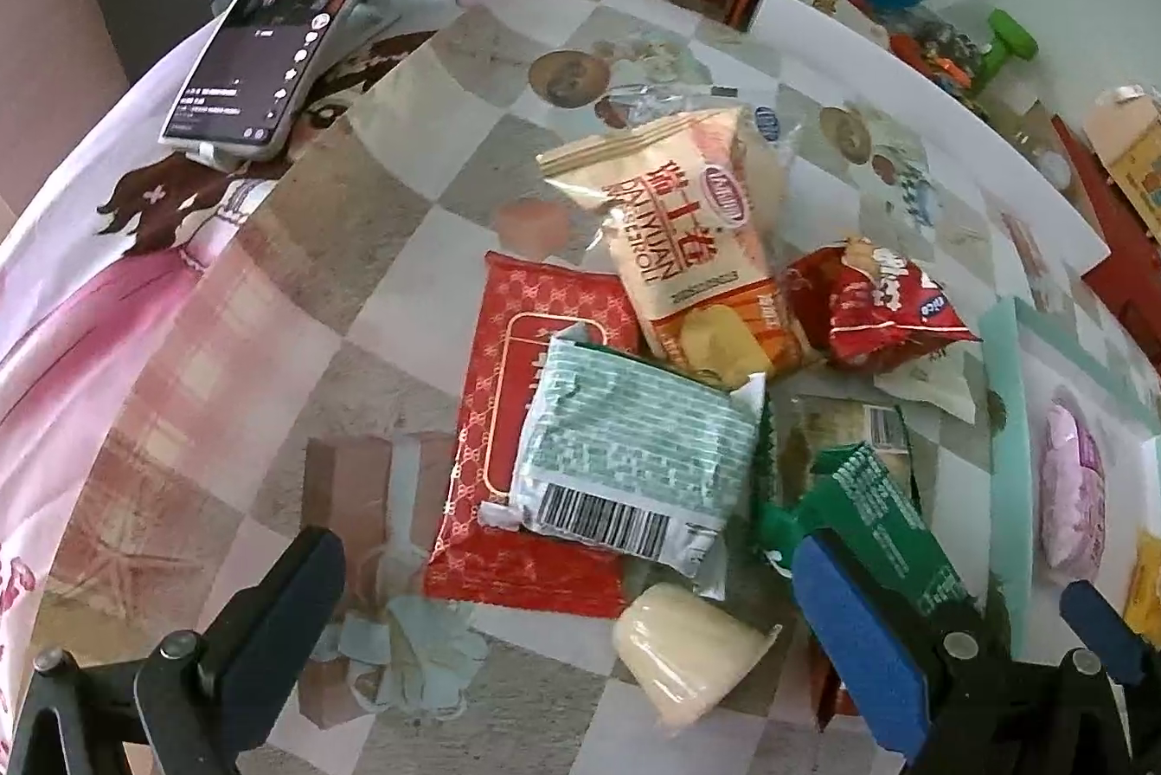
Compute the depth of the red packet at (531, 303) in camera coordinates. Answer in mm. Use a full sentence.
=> The red packet at (531, 303) has a depth from the camera of 174 mm.
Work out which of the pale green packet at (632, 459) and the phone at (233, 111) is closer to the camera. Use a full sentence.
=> Out of the pale green packet at (632, 459) and the phone at (233, 111), closest to the camera is the pale green packet.
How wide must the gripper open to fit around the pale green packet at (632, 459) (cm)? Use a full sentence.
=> From the image, the width of the pale green packet at (632, 459) is estimated at 6.1 cm.
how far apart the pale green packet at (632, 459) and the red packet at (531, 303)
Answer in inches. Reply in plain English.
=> Straight-line distance, the pale green packet at (632, 459) to the red packet at (531, 303): 2.7 in.
